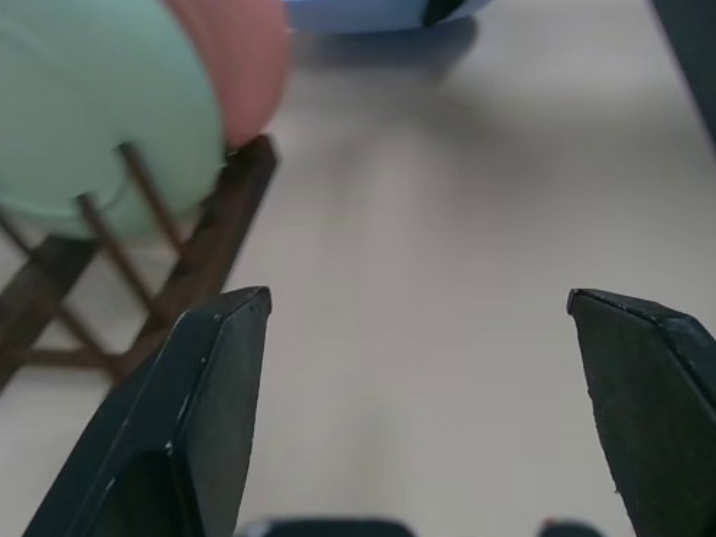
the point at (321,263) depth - 288 millimeters.
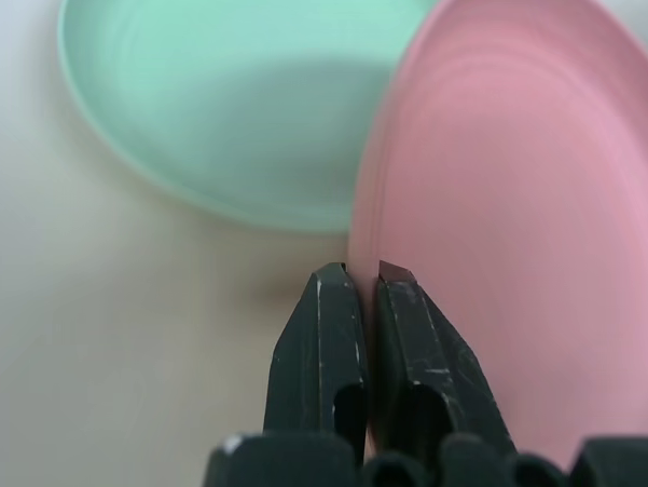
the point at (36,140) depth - 148 millimeters.
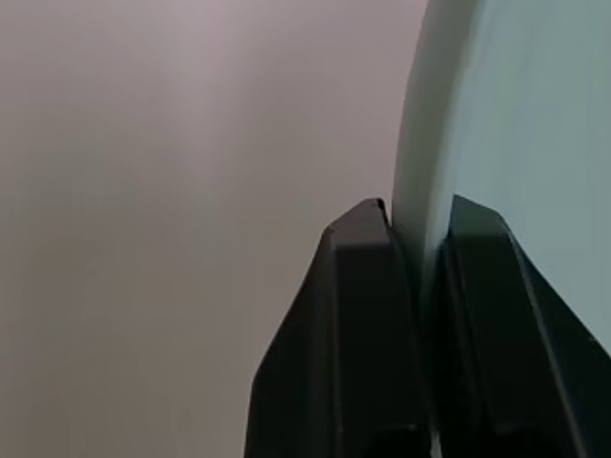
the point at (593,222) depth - 133 millimeters.
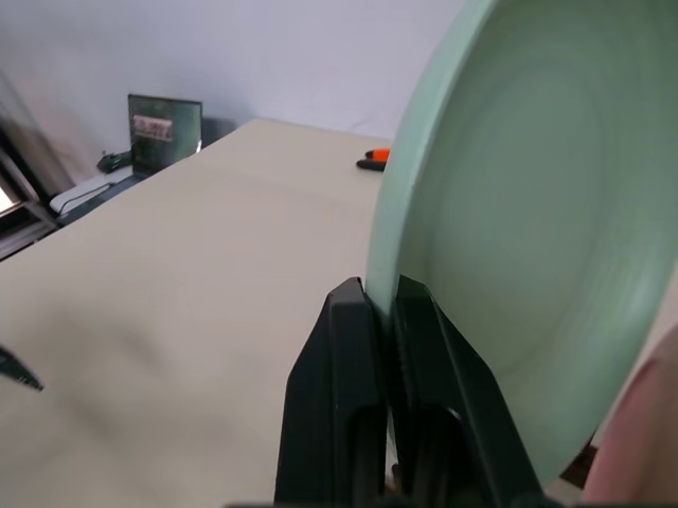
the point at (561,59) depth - 121 millimeters.
